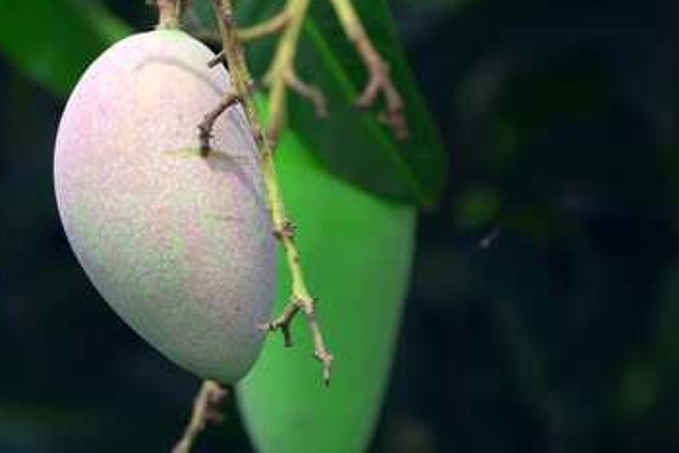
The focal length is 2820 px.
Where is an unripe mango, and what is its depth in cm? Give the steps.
Position in the image: (167, 202)
Edge pixels: (120, 43), (221, 380)
Size in pixels = √((221 - 120)² + (380 - 43)²) = 352 px
Real size ≈ 9.9 cm
Depth = focal length · real size / size in pixels = 2820 · 9.9 / 352 = 79.3 cm
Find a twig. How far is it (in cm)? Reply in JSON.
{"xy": [366, 55], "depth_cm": 81.7}
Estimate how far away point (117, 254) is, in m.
0.791
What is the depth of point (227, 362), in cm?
80.1
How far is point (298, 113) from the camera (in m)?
1.035
